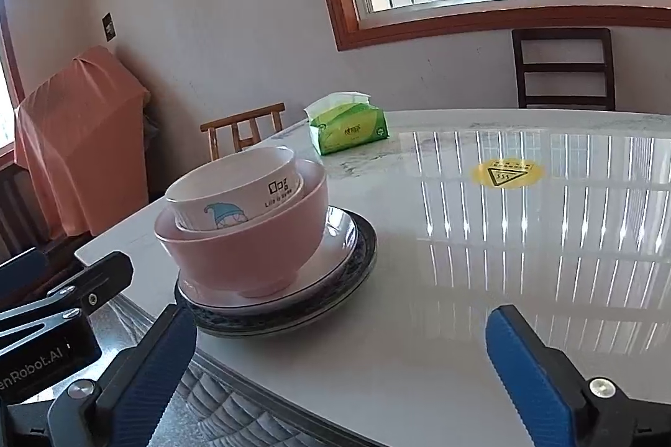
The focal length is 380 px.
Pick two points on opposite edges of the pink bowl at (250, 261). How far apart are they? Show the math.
Real size ≈ 12.3 cm
Edges: (178, 265), (326, 211)
Size in the image = √((326 − 178)² + (265 − 211)²) = 158 px
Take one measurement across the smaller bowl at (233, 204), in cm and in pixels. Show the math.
Real size ≈ 10.0 cm
Edges: (173, 210), (295, 169)
Size in the image = √((295 − 173)² + (210 − 169)²) = 129 px
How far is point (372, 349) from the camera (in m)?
0.26
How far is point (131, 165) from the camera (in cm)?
213.6
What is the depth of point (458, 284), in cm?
30.5
